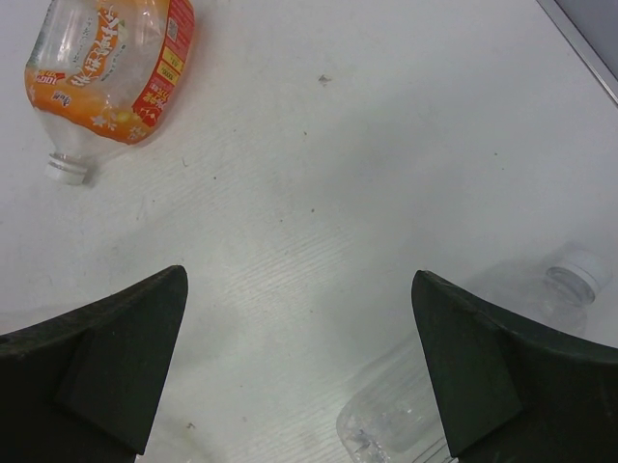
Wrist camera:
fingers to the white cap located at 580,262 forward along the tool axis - 7 cm.
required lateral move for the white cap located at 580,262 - Right.
